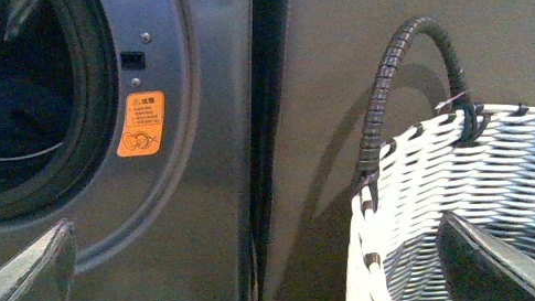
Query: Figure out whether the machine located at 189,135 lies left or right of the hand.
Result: Should be left.
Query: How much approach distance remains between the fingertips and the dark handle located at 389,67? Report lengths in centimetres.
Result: About 15.1 centimetres along the axis.
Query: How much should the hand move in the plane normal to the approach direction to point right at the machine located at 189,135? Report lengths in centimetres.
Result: Move the gripper 2.5 centimetres left and 11.2 centimetres down.
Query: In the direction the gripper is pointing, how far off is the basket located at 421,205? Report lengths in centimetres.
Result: About 19.7 centimetres, forward only.
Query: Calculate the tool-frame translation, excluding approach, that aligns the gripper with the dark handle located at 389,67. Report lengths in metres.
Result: It's 0.091 metres right and 0.023 metres down.
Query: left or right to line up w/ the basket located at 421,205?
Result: Looks like right.
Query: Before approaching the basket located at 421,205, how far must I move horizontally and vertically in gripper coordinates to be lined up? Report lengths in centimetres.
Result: To center the basket located at 421,205 on the tool axis, the gripper moves 16.2 centimetres right and 16.0 centimetres down.
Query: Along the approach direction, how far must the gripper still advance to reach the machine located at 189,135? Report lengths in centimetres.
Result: Looks like 22.6 centimetres.
